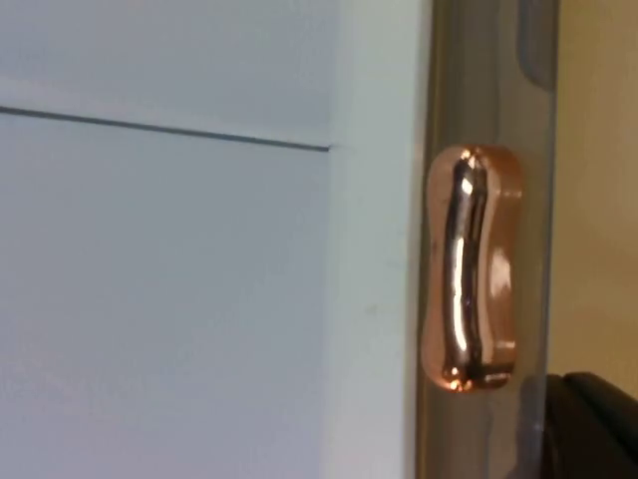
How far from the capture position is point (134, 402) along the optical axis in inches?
15.02

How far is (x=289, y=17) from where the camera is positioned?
35.0 centimetres

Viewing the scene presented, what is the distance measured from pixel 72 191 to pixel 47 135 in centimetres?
3.1

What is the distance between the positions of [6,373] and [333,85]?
251 mm

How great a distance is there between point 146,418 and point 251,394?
0.229ft

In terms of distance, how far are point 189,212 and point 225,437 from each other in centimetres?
16.1

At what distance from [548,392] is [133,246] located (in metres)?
0.289

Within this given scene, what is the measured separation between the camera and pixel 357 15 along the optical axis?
367 millimetres

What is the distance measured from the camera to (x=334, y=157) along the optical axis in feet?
1.284

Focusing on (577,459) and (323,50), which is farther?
(323,50)

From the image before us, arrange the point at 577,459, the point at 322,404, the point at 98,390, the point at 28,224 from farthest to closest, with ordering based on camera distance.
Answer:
the point at 322,404
the point at 98,390
the point at 28,224
the point at 577,459

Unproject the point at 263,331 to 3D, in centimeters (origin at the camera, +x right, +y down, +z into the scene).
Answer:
(-3.9, 5.4, 40.6)

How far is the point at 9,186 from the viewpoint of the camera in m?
0.317

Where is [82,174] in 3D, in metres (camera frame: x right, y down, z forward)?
(-0.129, -0.041, 0.330)

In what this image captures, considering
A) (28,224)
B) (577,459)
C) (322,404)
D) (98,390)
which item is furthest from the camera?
(322,404)

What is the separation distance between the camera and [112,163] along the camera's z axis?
33.5 cm

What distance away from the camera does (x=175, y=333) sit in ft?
1.246

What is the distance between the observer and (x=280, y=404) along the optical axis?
43.0 centimetres

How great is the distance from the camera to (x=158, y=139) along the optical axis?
1.122 ft

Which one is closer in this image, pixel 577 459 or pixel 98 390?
pixel 577 459

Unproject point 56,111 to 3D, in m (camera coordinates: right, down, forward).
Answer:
(-0.136, -0.071, 0.316)

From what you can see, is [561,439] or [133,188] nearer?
[561,439]

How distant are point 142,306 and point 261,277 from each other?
0.076 metres
